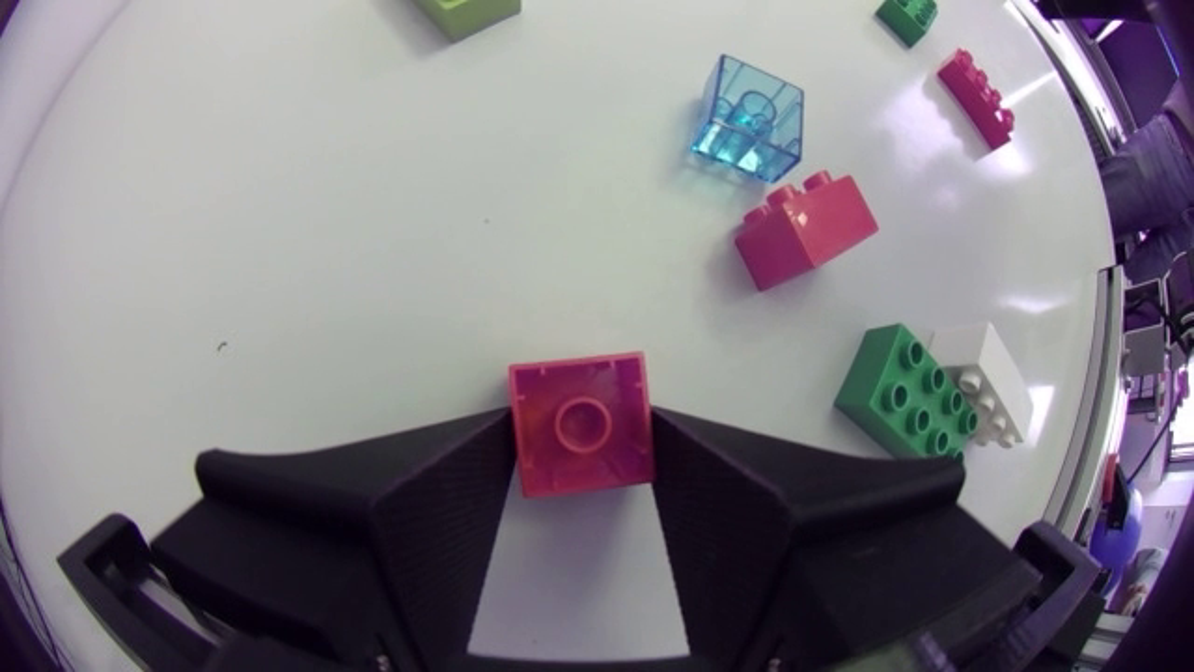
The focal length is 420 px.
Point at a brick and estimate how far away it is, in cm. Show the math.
Pixel: (583, 424)
Edges: (575, 358), (589, 492)
Apparent size = sqrt((589 - 575)^2 + (492 - 358)^2) = 135 px
Actual size ≈ 3.2 cm
Depth = focal length * actual size / apparent size = 420 * 3.2 / 135 = 10.0 cm
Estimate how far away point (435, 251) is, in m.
0.121
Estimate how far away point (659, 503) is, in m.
0.088
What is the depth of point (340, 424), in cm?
11.0
